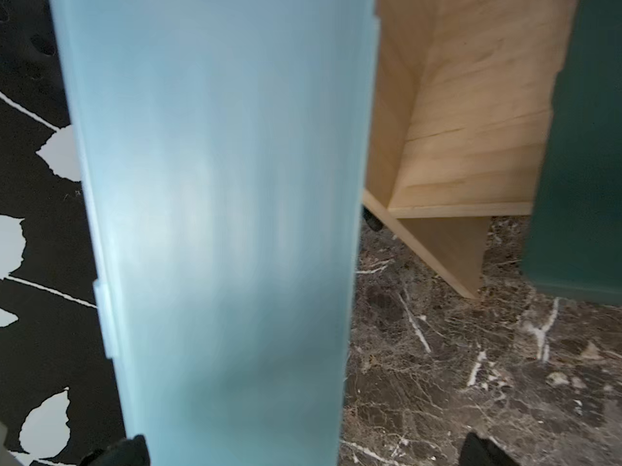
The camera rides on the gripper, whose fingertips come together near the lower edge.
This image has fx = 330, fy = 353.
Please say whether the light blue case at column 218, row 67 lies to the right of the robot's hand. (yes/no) No.
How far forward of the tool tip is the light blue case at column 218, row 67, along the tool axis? Around 0.7 inches.
